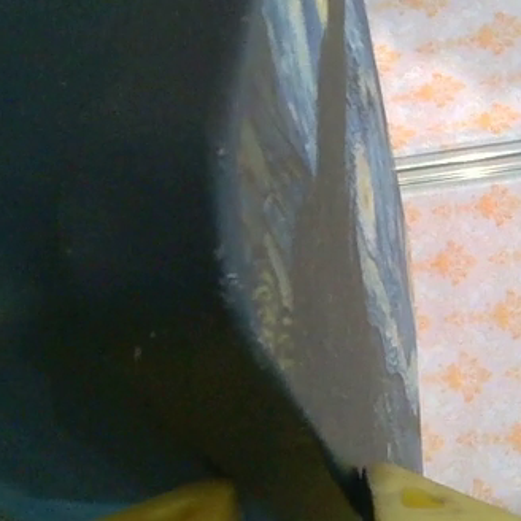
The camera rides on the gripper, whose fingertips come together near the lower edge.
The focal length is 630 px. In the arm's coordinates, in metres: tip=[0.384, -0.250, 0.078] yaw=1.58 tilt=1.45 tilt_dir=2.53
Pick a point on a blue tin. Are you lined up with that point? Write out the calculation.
Blue tin: at (35, 175)
Spot straight below the gripper: (290, 503)
Gap right in the image ≈ -0.057 m
Gap up in the image ≈ 0.022 m
Image right, in the arm's axes = (cos(yaw), sin(yaw)) = (cos(1.58), sin(1.58)) = (-0.009, 1.000)
Image up, in the arm's axes = (-sin(yaw), cos(yaw)) = (-1.000, -0.009)
Move = gap right × image right + gap up × image up = -0.057 × (-0.009, 1.000) + 0.022 × (-1.000, -0.009) = (-0.021, -0.057) m
Goal = tip + move = (0.384, -0.250) + (-0.021, -0.057) = (0.363, -0.307) m
Length of the move = √((-0.021)² + (-0.057)²) = 0.061 m
Lined up (within 0.02 m)? 0.061 ≥ 0.02, so no
